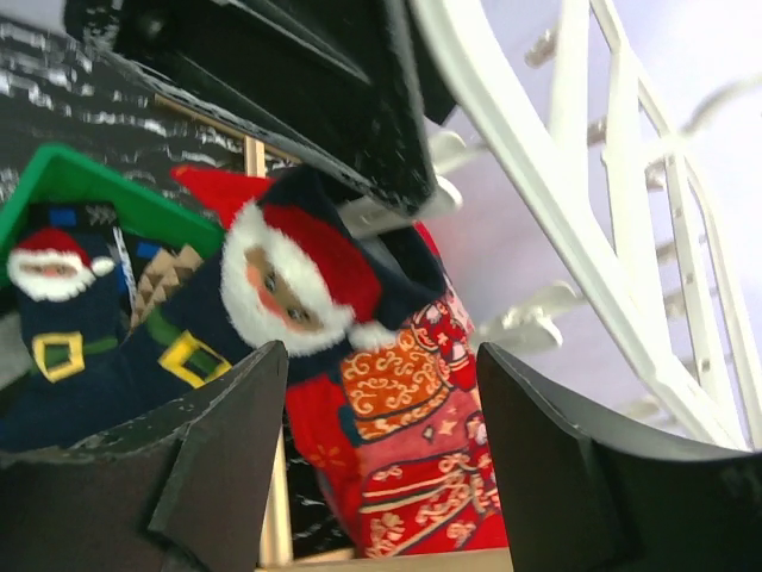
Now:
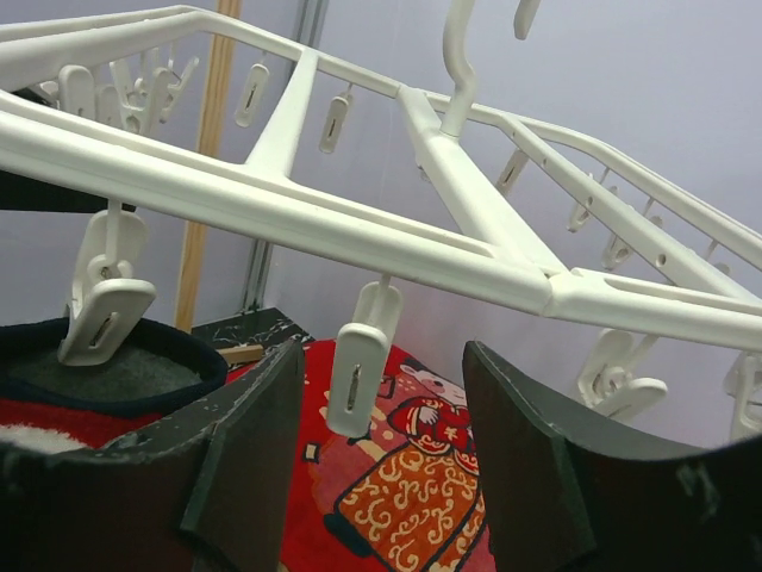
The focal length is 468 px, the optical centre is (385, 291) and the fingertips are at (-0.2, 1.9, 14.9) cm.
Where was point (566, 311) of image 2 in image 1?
[655, 387]
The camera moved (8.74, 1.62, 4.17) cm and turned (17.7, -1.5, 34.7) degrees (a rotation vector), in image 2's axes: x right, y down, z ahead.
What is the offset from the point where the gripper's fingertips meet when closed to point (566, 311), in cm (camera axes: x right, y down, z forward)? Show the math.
Same point in image 1: (655, 387)
Lens distortion: small
Without the rotation = (655, 387) rotated by (-17.7, 1.5, -34.7) degrees = (738, 347)
Disparity in x = 738 - 566 = 172 px
Pixels from centre = 738 - 385 = 353 px
Depth = (focal length · move right - pixels from centre · move ahead) / disparity = (468 · 8.74 - 353 · 4.17) / 172 = (4090.32 - 1472.01) / 172 = 2618.31 / 172 = 15.2 cm
Right of the camera = (x - centre x) · depth / focal length = (566 - 385) · 15.2 / 468 = 5.9 cm
Down from the camera = (y - centre y) · depth / focal length = (311 - 291) · 15.2 / 468 = 0.6 cm
From the fingertips = (right, down, depth) - fingertips = (5.9, 0.6, 15.2) - (-0.2, 1.9, 14.9) = (6.1, -1.3, 0.3) cm
Is that point where the fingertips would close? no
